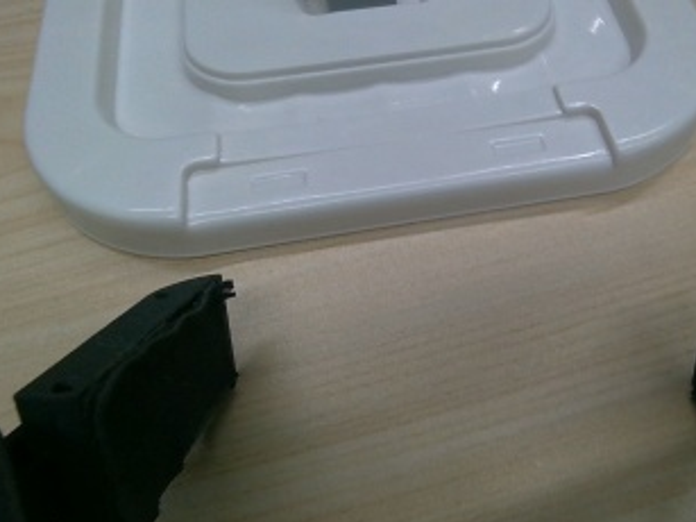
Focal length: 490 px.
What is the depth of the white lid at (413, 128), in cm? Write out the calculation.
Physical size ~ 15.6 cm
Endpoints: (28, 128), (694, 128)
Size in the image = 694 - 28 = 666 px
Depth = focal length * physical size / size in the image = 490 * 15.6 / 666 = 11.5 cm
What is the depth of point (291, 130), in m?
0.12
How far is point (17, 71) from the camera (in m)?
0.14
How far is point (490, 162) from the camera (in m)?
0.11
